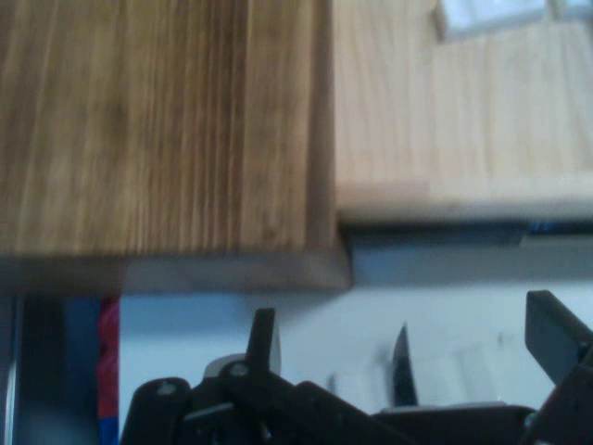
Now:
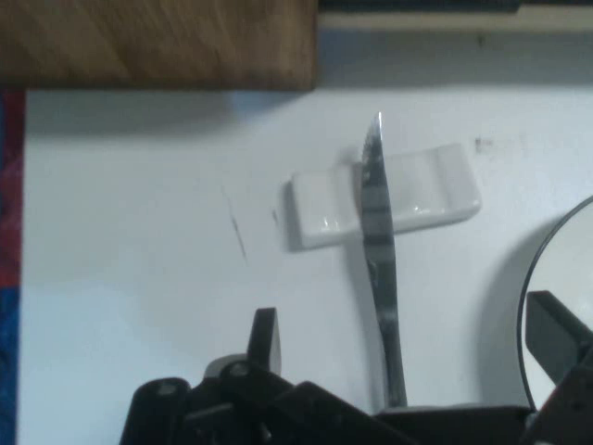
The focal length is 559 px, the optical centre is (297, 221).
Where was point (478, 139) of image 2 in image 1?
[500, 336]
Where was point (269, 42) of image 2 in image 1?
[307, 276]
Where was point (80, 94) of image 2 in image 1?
[161, 297]
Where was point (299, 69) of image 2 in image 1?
[336, 283]
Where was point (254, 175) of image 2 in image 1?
[301, 369]
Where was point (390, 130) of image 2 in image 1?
[419, 327]
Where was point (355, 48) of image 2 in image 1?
[386, 250]
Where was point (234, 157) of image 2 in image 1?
[284, 352]
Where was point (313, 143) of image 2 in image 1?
[351, 339]
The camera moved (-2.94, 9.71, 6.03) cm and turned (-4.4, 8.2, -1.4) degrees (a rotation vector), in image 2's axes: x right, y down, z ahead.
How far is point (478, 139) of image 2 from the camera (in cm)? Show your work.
In image 1: (500, 336)
Lens distortion: small
Corrected for the turn = (500, 336) rotated by (4.4, -8.2, 1.4) degrees = (409, 292)
Parallax in y = 292 - 139 = 153 px
Pixels from centre = 292 - 221 = 71 px
Depth = (focal length × move down - pixels from centre × move ahead) / parallax = (559 × 9.71 - 71 × 6.03) / 153 = (5427.89 - 428.13) / 153 = 4999.76 / 153 = 32.7 cm
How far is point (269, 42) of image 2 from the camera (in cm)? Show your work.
In image 1: (307, 276)
Lens distortion: small
Corrected for the turn = (307, 276) rotated by (4.4, -8.2, 1.4) degrees = (226, 232)
Parallax in y = 232 - 42 = 190 px
Pixels from centre = 232 - 221 = 11 px
Depth = (focal length × move down - pixels from centre × move ahead) / parallax = (559 × 9.71 - 11 × 6.03) / 190 = (5427.89 - 66.33) / 190 = 5361.56 / 190 = 28.2 cm
